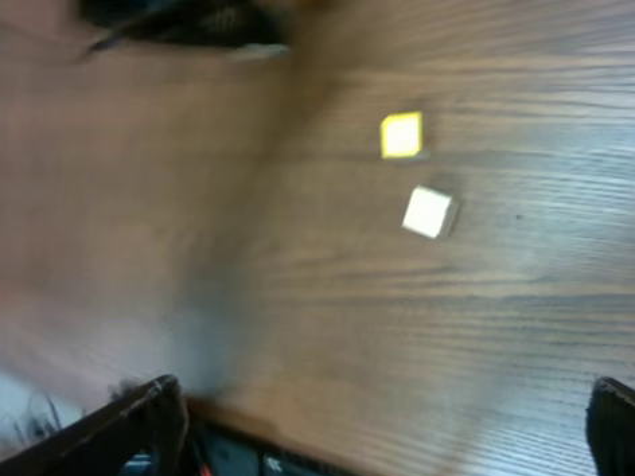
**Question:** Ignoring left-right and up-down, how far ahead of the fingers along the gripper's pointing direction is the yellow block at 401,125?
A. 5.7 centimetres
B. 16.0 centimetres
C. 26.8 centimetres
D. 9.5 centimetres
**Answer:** C.

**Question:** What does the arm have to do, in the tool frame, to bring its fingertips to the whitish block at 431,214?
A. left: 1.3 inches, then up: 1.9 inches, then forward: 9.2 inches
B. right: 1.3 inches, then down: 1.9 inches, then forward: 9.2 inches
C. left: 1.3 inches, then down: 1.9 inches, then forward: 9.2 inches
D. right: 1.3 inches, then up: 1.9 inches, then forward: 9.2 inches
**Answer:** B.

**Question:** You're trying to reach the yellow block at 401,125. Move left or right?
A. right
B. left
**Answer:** A.

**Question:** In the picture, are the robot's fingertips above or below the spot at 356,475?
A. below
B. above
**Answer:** B.

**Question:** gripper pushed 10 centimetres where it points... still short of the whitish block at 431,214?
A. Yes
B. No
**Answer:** A.

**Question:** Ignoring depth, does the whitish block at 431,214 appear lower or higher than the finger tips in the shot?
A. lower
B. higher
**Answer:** B.

